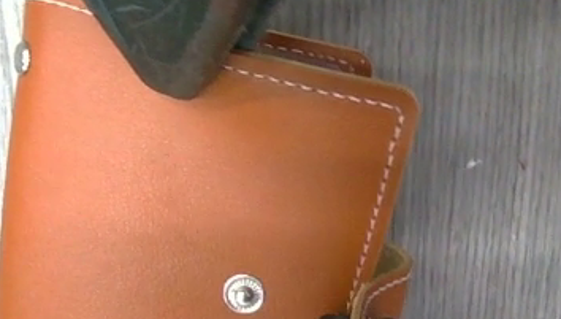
Question: Which has the lower depth value, the surface at (452,275) or the surface at (195,288)?
Answer: The surface at (195,288), by the look of it.

Question: How far away from the viewer does the snap strap located at (385,286) sit (centimeters)?
Answer: Close to 14.1 centimeters.

Question: camera to the surface at (471,62) distance pls
(in centimeters)
Answer: Approximately 15.8 centimeters.

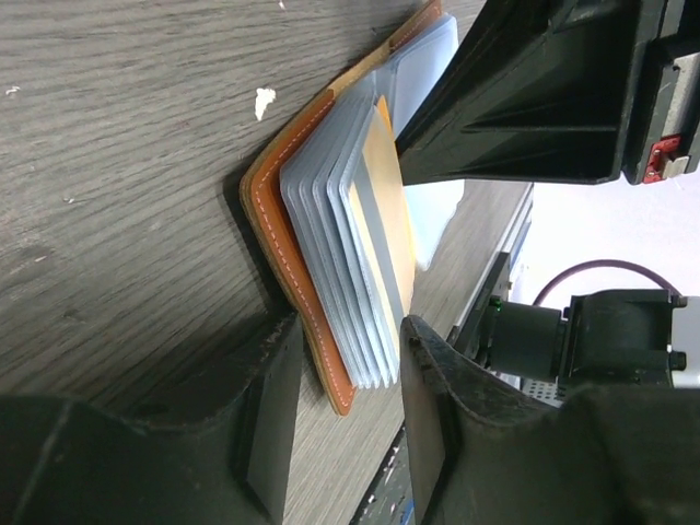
Question: Which has the lower depth value, the top pocket located at (391,196) or the surface at (9,337)?
Answer: The surface at (9,337), by the look of it.

Question: How far away from the viewer does the surface at (623,199) sit (centimeters)?
Answer: Close to 60.2 centimeters.

Question: camera to the surface at (187,62) distance pls
(in centimeters)
Answer: Approximately 10.3 centimeters.

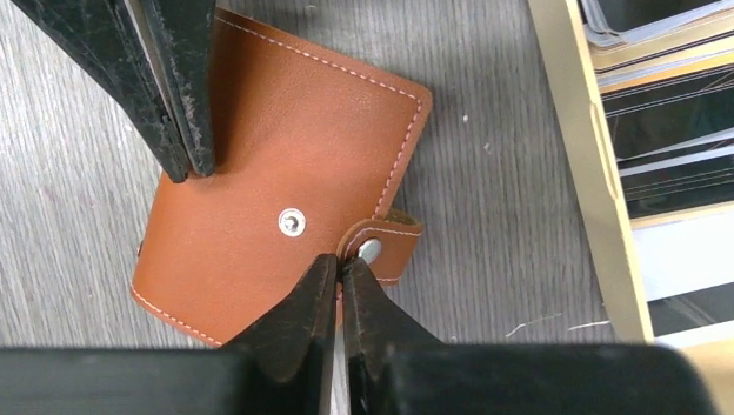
Question: Which has the lower depth value, the beige tray located at (560,94) or the surface at (387,339)?
Answer: The surface at (387,339), by the look of it.

Question: How far away from the viewer does the snap strap located at (399,250) sit (centimeters)?
Answer: Close to 15.9 centimeters.

Question: camera to the credit cards located at (726,72) distance pls
(in centimeters)
Answer: Approximately 13.6 centimeters.

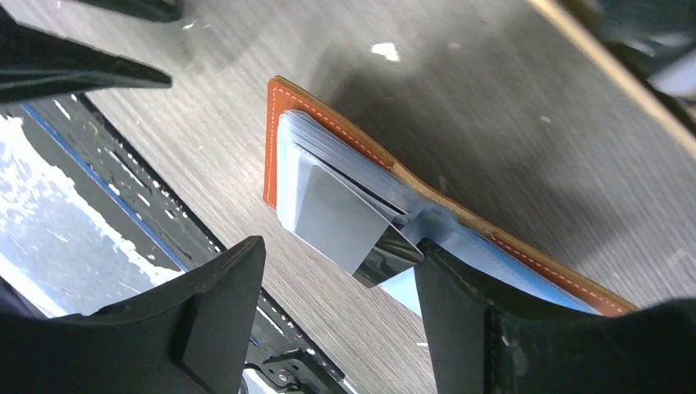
Question: Which has the lower depth value, the surface at (331,353) or the grey credit card located at (332,209)?
Answer: The grey credit card located at (332,209), by the look of it.

Question: How far away from the viewer does the surface at (258,68) sit (centimeters)?
Answer: Close to 17.4 centimeters.

Question: camera to the surface at (153,312) distance pls
(in centimeters)
Answer: Approximately 7.0 centimeters.

